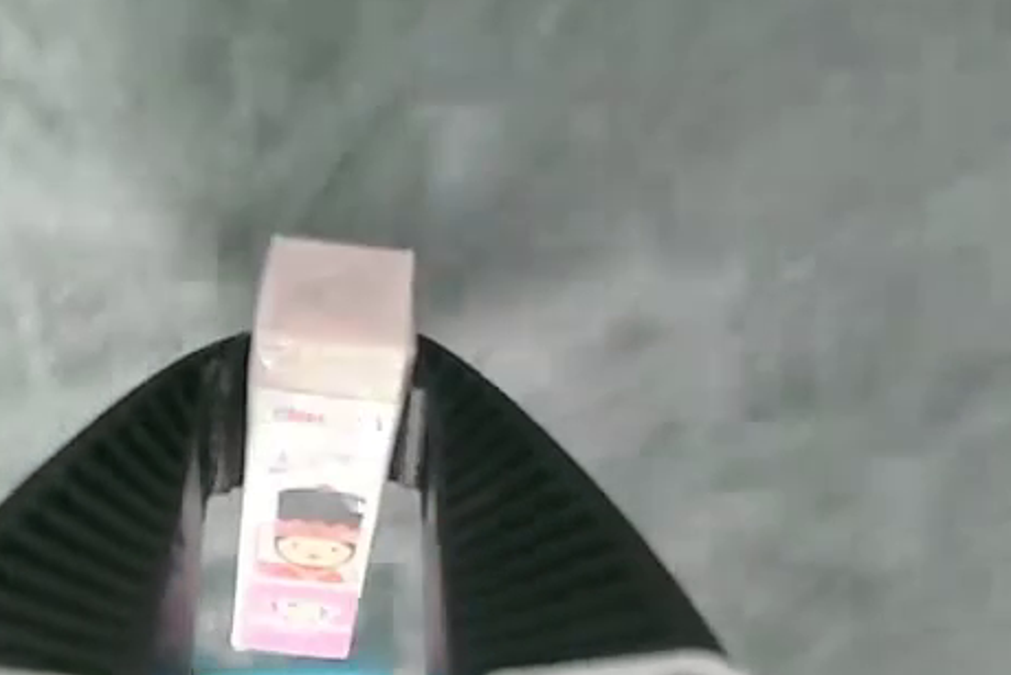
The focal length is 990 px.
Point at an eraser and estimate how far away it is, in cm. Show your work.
Pixel: (326, 443)
Edge pixels: (247, 441), (391, 458)
Size in the image = √((391 - 247)² + (458 - 441)²) = 145 px
Real size ≈ 1.7 cm
Distance from the camera = focal length · real size / size in the image = 990 · 1.7 / 145 = 11.6 cm
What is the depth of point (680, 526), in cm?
14.8
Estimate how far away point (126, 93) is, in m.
0.115
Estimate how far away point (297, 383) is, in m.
0.108
